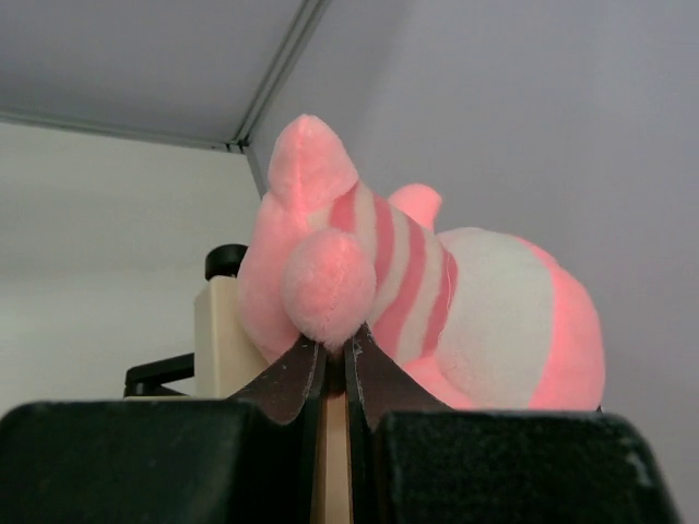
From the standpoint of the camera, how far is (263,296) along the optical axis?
0.475 ft

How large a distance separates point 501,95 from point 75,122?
69.7 centimetres

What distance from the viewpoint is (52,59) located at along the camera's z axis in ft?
2.154

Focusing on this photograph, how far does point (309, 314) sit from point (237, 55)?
0.780 meters

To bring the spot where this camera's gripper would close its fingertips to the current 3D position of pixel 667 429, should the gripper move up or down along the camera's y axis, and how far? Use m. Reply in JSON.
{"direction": "down", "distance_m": 0.123}

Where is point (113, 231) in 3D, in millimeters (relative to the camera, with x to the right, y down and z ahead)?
(-355, -51, 637)

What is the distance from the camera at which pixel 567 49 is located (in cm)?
42.3

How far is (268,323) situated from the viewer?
0.145 meters

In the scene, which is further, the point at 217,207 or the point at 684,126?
the point at 217,207

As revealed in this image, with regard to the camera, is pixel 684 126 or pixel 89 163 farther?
pixel 89 163

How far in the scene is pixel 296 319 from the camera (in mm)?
117

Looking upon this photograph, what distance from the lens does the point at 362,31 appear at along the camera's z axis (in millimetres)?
651

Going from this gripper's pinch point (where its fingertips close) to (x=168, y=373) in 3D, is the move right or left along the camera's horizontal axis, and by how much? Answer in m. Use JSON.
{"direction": "left", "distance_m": 0.140}

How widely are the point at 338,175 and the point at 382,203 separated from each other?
2.1 centimetres

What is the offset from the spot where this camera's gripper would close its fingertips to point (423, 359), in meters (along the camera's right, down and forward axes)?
(0.031, 0.015, 0.010)

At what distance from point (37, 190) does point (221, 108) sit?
0.372m

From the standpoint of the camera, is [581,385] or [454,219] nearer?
[581,385]

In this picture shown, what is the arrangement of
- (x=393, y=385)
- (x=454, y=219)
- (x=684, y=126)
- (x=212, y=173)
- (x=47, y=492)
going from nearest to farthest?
1. (x=47, y=492)
2. (x=393, y=385)
3. (x=684, y=126)
4. (x=454, y=219)
5. (x=212, y=173)

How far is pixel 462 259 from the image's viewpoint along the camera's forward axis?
0.584 ft

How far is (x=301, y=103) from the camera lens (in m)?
0.778

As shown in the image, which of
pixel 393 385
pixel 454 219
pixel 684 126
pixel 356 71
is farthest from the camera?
pixel 356 71

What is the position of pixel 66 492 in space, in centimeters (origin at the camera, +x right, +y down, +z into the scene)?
(-2.0, 1.6, 3.0)

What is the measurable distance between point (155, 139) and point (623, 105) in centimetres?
75.0

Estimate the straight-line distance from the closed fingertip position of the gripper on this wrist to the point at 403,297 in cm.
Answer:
2.5

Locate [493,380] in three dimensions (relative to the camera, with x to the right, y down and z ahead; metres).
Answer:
(0.051, 0.041, 0.151)

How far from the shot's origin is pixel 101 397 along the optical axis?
0.518m

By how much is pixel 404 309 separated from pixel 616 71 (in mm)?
380
